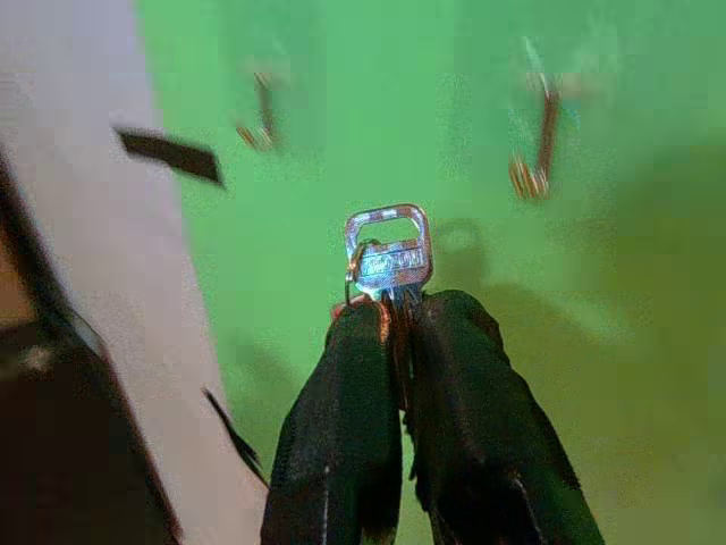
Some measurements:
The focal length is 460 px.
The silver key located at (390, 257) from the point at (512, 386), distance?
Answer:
Approx. 1.7 inches
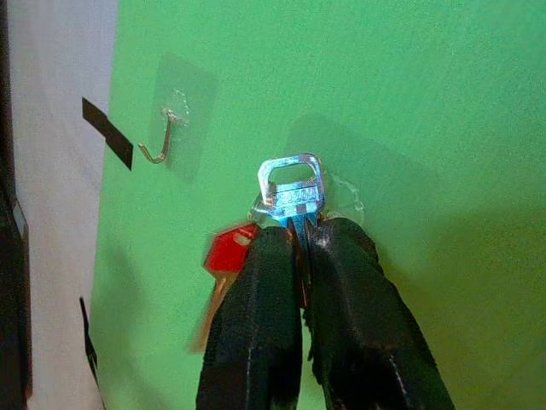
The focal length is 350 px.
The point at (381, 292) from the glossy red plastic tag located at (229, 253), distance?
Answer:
Approx. 2.3 inches
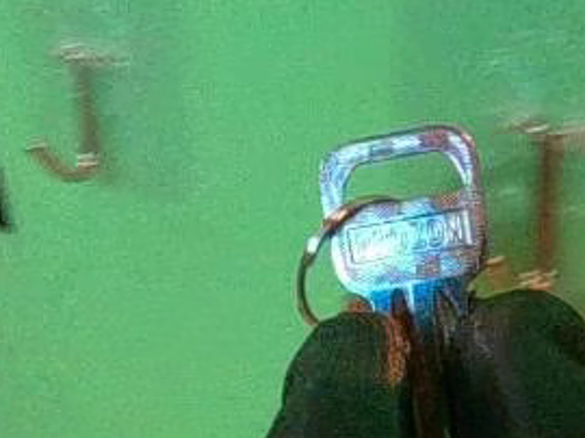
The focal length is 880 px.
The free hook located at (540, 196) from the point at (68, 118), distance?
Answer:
Approx. 4.4 inches
